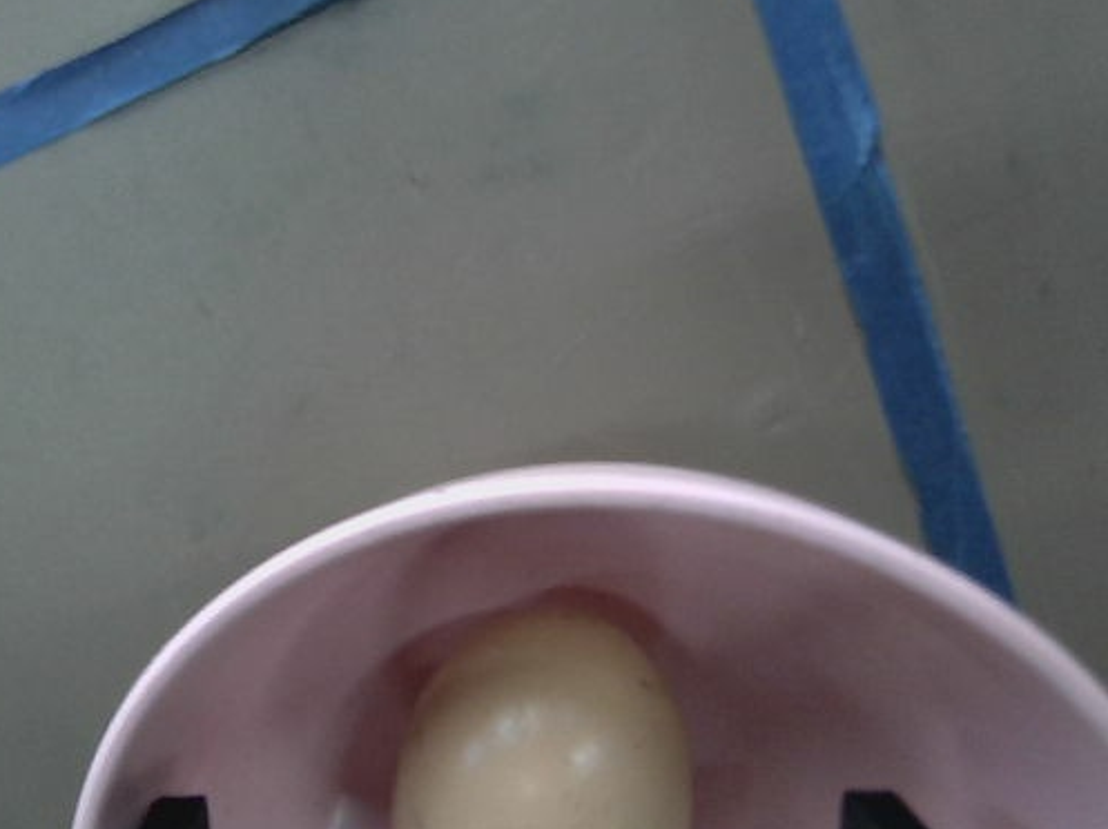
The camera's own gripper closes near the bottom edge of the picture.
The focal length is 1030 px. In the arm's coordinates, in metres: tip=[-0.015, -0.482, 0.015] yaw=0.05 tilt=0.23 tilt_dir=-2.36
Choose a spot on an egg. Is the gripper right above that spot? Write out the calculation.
Egg: at (545, 763)
Where the gripper would land: (518, 819)
Error right in the image: about 0.005 m
Error up in the image: about 0.021 m
Image right, in the arm's axes = (cos(yaw), sin(yaw)) = (cos(0.05), sin(0.05)) = (0.999, 0.050)
Image up, in the arm's axes = (-sin(yaw), cos(yaw)) = (-0.050, 0.999)
Move = error right * image right + error up * image up = 0.005 * (0.999, 0.050) + 0.021 * (-0.050, 0.999) = (0.004, 0.021) m
Target = tip + move = (-0.015, -0.482) + (0.004, 0.021) = (-0.011, -0.461) m
Distance to move = sqrt(0.004^2 + 0.021^2) = 0.021 m
Lined up (within 0.02 m)? 0.021 >= 0.02, so no
